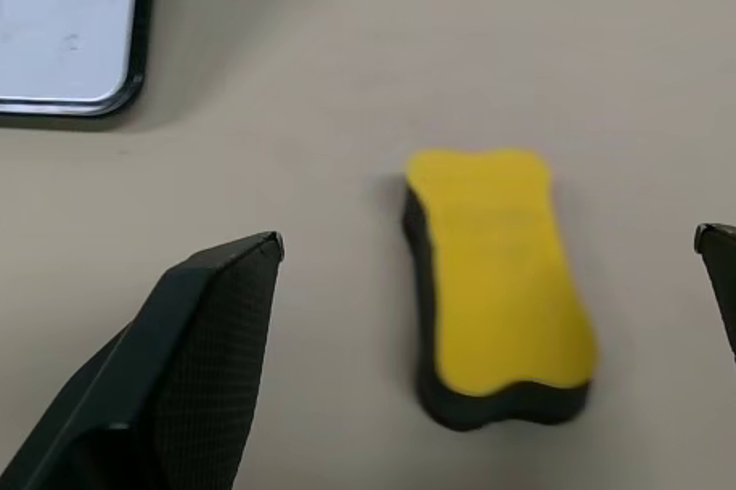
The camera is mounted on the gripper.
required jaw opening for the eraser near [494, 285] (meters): 0.039
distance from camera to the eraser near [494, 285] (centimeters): 15.4
